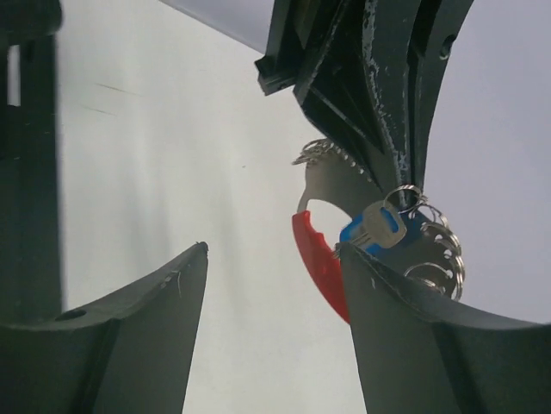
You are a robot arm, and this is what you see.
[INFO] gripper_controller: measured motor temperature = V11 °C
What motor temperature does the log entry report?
The log entry reports a motor temperature of V11 °C.

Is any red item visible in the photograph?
Yes, a red item is visible.

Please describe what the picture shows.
The picture shows two dark gripper fingers in front of a pale surface, with a black structure above a cluster of metal rings and blue and red items.

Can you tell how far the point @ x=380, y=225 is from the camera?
182 millimetres.

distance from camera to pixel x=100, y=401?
66 millimetres.

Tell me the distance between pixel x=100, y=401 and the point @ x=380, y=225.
151 millimetres.

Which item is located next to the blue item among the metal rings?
The red item is located next to the blue item.

